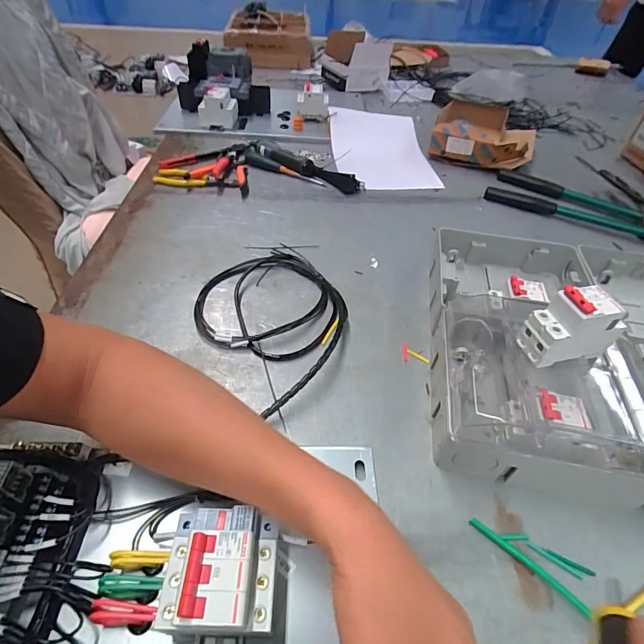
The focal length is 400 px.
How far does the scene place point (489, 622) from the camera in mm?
328

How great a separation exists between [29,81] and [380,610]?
107.0cm

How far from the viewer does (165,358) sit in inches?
12.93

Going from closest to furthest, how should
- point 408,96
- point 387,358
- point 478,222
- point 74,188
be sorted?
point 387,358
point 478,222
point 74,188
point 408,96

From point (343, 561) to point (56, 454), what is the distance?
28.6cm

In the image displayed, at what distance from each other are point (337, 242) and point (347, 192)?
154 mm

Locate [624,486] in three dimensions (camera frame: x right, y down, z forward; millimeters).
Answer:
(297, 161, 405)

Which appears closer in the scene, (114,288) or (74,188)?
(114,288)

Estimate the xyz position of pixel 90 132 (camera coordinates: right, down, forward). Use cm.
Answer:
(-56.9, -46.6, 93.9)

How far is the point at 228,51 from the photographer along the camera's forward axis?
3.011 feet

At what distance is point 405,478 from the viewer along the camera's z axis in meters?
0.405

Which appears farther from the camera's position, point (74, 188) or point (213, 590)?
point (74, 188)

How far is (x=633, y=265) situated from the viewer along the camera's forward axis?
0.592 m

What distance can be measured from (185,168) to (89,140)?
38.0 cm

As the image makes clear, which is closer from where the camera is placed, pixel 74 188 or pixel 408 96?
pixel 74 188

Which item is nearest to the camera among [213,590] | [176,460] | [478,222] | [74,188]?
[213,590]

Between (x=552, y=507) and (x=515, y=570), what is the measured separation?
76mm

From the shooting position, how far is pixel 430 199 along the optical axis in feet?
2.512

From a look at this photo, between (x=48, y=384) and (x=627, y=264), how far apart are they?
2.390 feet

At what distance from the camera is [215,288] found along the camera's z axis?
56.5 centimetres

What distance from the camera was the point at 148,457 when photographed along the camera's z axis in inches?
12.24

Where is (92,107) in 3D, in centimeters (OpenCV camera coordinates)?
(-55.4, -51.7, 92.1)

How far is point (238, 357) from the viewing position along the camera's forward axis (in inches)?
19.22
